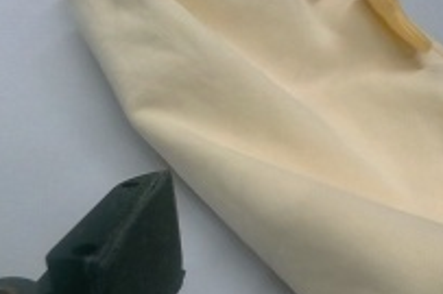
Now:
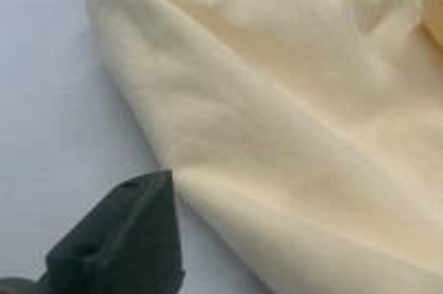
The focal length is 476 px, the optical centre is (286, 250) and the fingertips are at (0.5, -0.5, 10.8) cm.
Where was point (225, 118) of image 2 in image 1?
[179, 66]
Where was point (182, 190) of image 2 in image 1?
[139, 128]
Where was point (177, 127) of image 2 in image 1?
[136, 73]
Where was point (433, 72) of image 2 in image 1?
[372, 38]
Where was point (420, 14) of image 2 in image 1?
out of view
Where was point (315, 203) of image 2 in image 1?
[261, 143]
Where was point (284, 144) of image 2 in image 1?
[230, 90]
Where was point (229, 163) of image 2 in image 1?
[182, 106]
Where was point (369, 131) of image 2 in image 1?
[315, 89]
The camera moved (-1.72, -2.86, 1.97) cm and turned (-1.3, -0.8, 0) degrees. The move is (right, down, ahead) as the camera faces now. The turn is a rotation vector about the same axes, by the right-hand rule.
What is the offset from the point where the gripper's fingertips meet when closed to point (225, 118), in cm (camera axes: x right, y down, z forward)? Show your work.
In image 1: (179, 66)
Lens distortion: small
Without the rotation = (179, 66) rotated by (1.3, 0.8, 0) degrees = (185, 54)
Parallax in y = 54 - 118 = -64 px
Pixels from centre = 54 - 250 = -196 px
Depth = (focal length * move down - pixels from centre * move ahead) / parallax = (476 * (-2.86) - (-196) * 1.97) / (-64) = (-1361.36 - (-386.12)) / (-64) = -975.24 / (-64) = 15.2 cm
Right of the camera = (x - centre x) * depth / focal length = (225 - 286) * 15.2 / 476 = -1.9 cm
Down from the camera = (y - centre y) * depth / focal length = (118 - 250) * 15.2 / 476 = -4.2 cm
From the fingertips = (right, down, depth) - fingertips = (-1.9, -4.2, 15.2) - (0.5, -0.5, 10.8) = (-2.4, -3.7, 4.4) cm
If I closed now, would that point be between the fingertips? no
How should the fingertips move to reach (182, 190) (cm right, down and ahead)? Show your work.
In image 1: (139, 128)
Lens distortion: small
Without the rotation = (139, 128) rotated by (1.3, 0.8, 0) degrees = (145, 117)
Parallax in y = 117 - 190 = -73 px
Pixels from centre = 117 - 250 = -133 px
Depth = (focal length * move down - pixels from centre * move ahead) / parallax = (476 * (-2.86) - (-133) * 1.97) / (-73) = (-1361.36 - (-262.01)) / (-73) = -1099.35 / (-73) = 15.1 cm
Right of the camera = (x - centre x) * depth / focal length = (182 - 286) * 15.1 / 476 = -3.3 cm
Down from the camera = (y - centre y) * depth / focal length = (190 - 250) * 15.1 / 476 = -1.9 cm
From the fingertips = (right, down, depth) - fingertips = (-3.3, -1.9, 15.1) - (0.5, -0.5, 10.8) = (-3.8, -1.4, 4.3) cm
If I closed now, would that point be between the fingertips? no
